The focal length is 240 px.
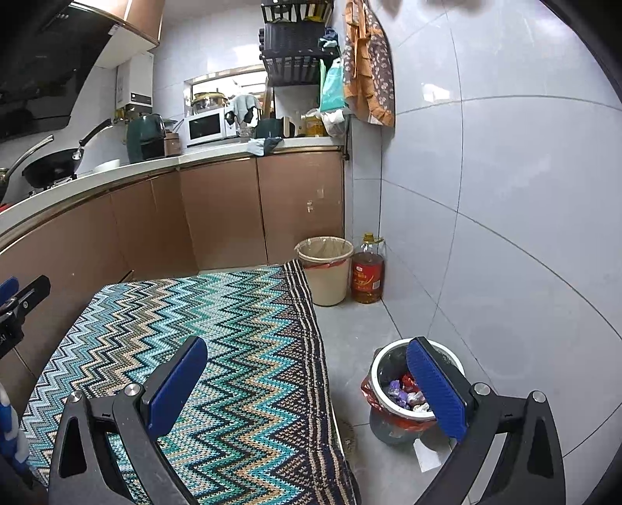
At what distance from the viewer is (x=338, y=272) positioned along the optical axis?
1096 mm

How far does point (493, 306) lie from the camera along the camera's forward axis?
413 mm

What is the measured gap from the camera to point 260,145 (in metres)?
1.079

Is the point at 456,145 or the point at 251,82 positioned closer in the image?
the point at 456,145

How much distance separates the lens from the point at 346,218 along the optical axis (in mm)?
1290

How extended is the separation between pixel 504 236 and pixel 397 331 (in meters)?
0.731

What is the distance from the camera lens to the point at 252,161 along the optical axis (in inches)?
44.90

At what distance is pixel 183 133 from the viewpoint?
1453 millimetres

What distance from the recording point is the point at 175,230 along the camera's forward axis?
1.122m

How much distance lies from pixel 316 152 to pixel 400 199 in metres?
0.533

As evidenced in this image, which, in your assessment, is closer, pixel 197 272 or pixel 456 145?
pixel 456 145

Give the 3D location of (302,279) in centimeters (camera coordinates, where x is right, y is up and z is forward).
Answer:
(-1.0, -2.0, 51.7)

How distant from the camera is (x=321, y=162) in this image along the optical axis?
1.169 meters

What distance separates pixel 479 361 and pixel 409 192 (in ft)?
2.029

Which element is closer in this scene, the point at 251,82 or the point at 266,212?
the point at 266,212

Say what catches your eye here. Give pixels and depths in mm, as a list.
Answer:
- beige bin (325, 272): 1087 mm
- grey tiled wall (505, 233): 361 mm
- zigzag cloth (218, 338): 373 mm
- small white-rimmed trash bin (379, 373): 553 mm
- oil bottle (367, 274): 1130 mm

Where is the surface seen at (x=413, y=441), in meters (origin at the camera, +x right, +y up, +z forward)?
(0.324, -0.524, 0.542)

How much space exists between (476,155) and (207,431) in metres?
0.712
